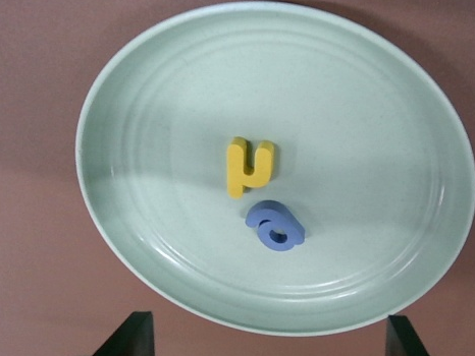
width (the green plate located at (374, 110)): 0.191 m
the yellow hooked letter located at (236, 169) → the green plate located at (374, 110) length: 0.075 m
